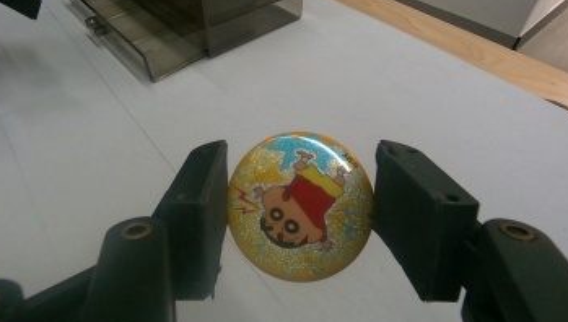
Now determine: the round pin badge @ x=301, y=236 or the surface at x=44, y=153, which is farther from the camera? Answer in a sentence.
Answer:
In terms of distance to the camera, between the round pin badge @ x=301, y=236 and the surface at x=44, y=153 the larger belongs to the surface at x=44, y=153.
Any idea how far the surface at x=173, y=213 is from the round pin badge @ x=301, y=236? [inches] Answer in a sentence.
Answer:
The round pin badge @ x=301, y=236 lies at a distance from the surface at x=173, y=213 of about 1.2 in.
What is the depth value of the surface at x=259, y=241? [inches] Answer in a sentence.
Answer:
In camera coordinates, the surface at x=259, y=241 has a depth of 3.3 in.
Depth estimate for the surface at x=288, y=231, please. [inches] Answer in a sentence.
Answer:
The camera sees the surface at x=288, y=231 at a depth of 3.3 in.
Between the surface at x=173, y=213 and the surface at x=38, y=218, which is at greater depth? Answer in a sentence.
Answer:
From the camera's viewpoint, the farther of the surface at x=173, y=213 and the surface at x=38, y=218 is the surface at x=38, y=218.
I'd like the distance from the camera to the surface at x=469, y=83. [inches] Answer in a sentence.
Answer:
Seen from the camera, the surface at x=469, y=83 lies at a depth of 13.3 in.
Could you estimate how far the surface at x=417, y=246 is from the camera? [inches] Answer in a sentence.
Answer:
From the lens, the surface at x=417, y=246 is about 3.1 in away.
